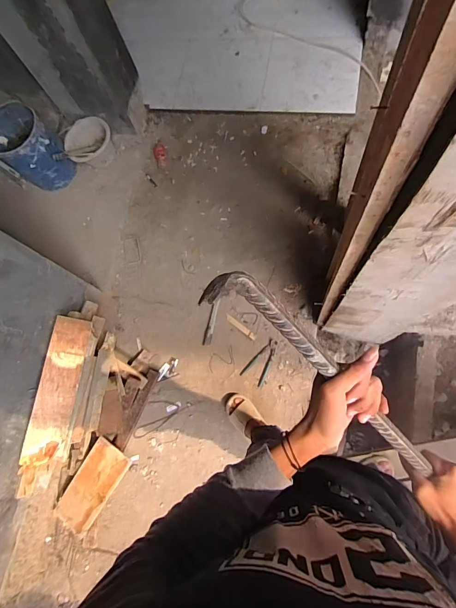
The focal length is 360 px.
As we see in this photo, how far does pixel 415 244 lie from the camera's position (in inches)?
28.28

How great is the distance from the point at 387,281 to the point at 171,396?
1.13 meters

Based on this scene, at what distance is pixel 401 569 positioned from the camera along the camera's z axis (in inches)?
11.93

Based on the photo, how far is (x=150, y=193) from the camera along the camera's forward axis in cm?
207.0

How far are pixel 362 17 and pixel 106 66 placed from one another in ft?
5.05

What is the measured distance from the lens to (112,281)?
186.1cm

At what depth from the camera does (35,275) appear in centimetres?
135.2

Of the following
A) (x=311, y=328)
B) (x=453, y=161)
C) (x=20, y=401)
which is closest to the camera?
(x=453, y=161)

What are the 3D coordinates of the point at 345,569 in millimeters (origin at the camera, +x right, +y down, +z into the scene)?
(100, 225, 302)

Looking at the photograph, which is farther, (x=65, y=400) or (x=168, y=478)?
(x=168, y=478)

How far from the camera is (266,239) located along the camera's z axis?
187.0cm

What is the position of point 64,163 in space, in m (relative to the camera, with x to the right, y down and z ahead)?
(-0.910, -0.779, 1.978)

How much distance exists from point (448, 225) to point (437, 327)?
152.7 cm

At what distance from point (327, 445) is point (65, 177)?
208.4 cm

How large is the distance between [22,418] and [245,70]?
2.19 meters

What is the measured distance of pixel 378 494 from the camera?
52.0cm

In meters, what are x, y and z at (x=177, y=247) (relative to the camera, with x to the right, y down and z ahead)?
(-0.275, -0.311, 1.938)

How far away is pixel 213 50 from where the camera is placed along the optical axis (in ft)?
7.39

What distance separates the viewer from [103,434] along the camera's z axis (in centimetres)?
158.1

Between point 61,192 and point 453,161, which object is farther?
point 61,192

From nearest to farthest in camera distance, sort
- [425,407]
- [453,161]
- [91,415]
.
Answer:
1. [453,161]
2. [91,415]
3. [425,407]

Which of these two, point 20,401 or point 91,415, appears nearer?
point 20,401

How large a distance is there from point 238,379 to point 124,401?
0.53 meters
